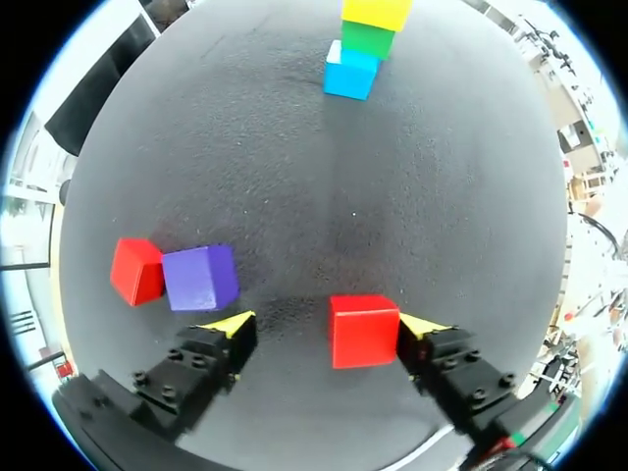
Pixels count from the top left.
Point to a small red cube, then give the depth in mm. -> (363, 331), 85 millimetres
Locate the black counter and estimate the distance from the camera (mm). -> (295, 196), 114 millimetres
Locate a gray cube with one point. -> I don't see the gray cube anywhere in the frame.
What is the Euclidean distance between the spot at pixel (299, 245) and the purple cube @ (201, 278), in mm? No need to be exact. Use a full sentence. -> The straight-line distance between the spot at pixel (299, 245) and the purple cube @ (201, 278) is 55 millimetres.
